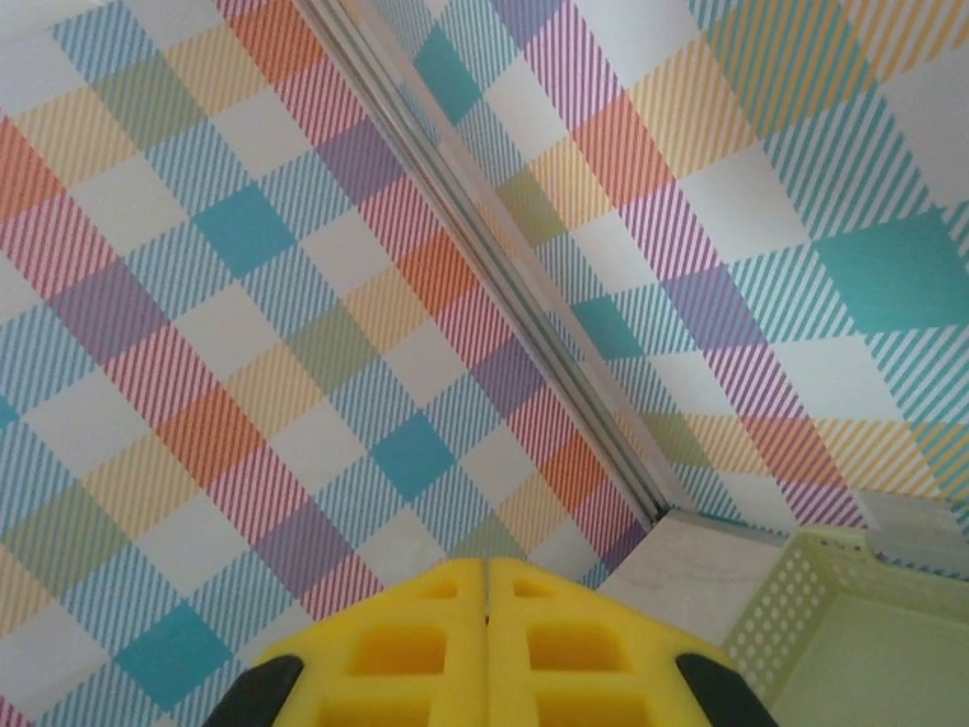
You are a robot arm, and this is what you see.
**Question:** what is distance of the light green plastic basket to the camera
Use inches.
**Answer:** About 21.3 inches

